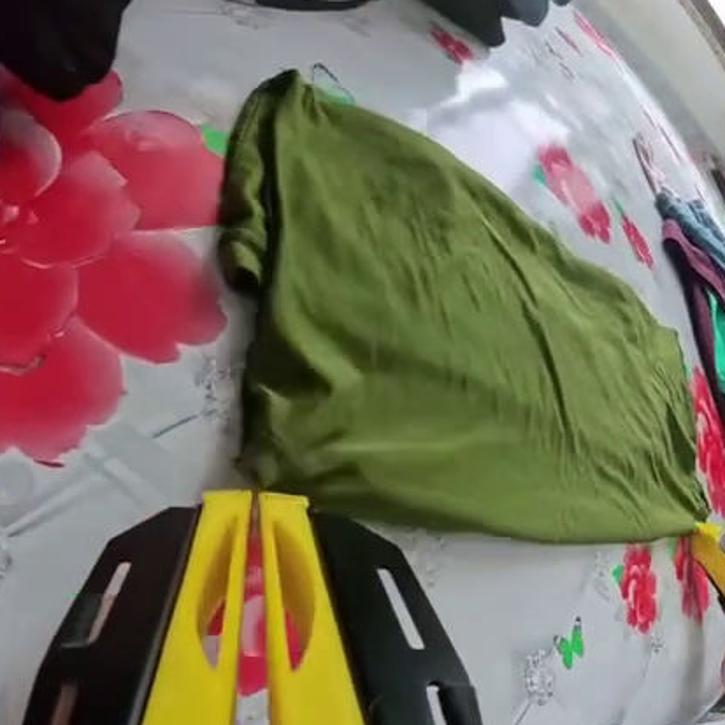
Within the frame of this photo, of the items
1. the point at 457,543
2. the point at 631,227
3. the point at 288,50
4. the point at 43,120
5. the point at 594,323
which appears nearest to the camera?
the point at 43,120

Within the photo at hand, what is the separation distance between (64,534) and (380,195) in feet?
0.780

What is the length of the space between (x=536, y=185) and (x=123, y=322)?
0.412 metres

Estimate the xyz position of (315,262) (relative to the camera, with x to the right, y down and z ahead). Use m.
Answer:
(-0.021, -0.048, 0.236)

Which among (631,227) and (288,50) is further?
(631,227)

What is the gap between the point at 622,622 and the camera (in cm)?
31.9

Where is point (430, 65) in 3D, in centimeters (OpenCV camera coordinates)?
(7.2, -27.7, 43.2)

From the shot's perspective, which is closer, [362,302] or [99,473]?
[99,473]

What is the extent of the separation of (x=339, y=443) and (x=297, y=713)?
15.4cm

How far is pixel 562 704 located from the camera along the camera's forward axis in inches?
9.65

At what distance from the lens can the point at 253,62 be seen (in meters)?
0.280

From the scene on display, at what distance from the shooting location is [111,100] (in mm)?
208

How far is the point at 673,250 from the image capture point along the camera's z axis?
2.363ft

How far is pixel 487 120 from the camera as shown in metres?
0.452

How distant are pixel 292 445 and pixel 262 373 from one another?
32mm

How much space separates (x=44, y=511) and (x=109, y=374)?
0.179 ft

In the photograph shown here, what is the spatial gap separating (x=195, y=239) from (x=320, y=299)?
0.061 metres

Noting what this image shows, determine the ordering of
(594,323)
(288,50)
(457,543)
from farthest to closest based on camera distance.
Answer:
(594,323)
(288,50)
(457,543)

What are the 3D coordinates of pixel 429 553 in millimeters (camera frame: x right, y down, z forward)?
(34, 88, 223)

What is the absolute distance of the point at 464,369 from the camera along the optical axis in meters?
0.272

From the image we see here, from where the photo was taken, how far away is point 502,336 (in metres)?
0.310

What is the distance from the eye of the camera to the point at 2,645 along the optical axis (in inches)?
4.20
